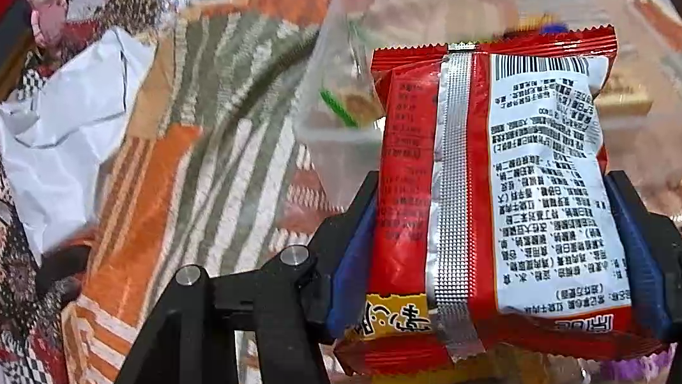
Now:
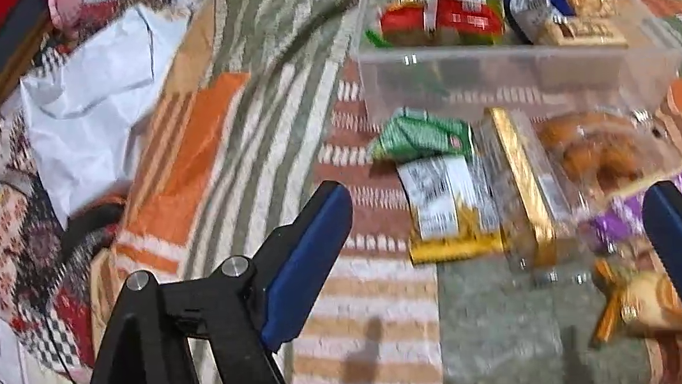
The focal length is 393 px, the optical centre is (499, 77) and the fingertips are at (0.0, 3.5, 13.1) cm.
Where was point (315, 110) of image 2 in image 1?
[269, 181]
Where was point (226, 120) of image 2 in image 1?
[175, 185]
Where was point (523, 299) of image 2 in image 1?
out of view
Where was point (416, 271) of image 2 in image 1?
out of view
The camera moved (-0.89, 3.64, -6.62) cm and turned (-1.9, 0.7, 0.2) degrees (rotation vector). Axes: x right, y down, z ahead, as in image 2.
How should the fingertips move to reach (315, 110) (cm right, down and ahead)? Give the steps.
Same point in image 1: (269, 181)
Lens distortion: too large to triangulate
Depth by eye ≈ 29.0 cm
Right of the camera ≈ -14.8 cm
Down from the camera ≈ 2.6 cm
Offset = (right, down, depth) - fingertips = (-14.8, 2.6, 29.0) - (0.0, 3.5, 13.1) = (-14.8, -0.9, 15.9) cm
Would closing now pinch that exact spot? no
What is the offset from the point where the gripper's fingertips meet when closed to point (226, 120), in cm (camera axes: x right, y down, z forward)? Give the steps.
Same point in image 1: (175, 185)
Lens distortion: too large to triangulate
Depth by eye ≈ 26.8 cm
Right of the camera ≈ -22.7 cm
Down from the camera ≈ 3.6 cm
Offset = (right, down, depth) - fingertips = (-22.7, 3.6, 26.8) - (0.0, 3.5, 13.1) = (-22.7, 0.1, 13.7) cm
Would closing now pinch that exact spot? no
